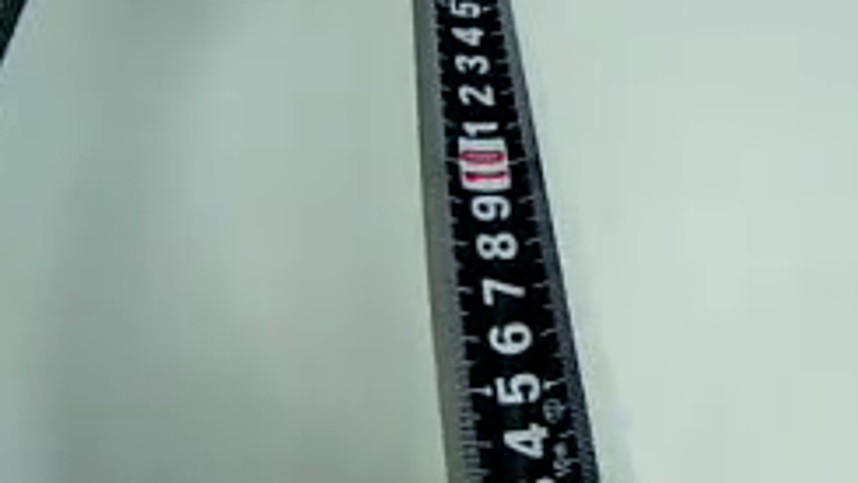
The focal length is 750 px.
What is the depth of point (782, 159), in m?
0.17
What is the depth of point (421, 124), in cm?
17.4
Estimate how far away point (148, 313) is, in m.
0.16
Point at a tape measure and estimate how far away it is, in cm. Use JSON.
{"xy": [523, 456], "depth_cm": 12.9}
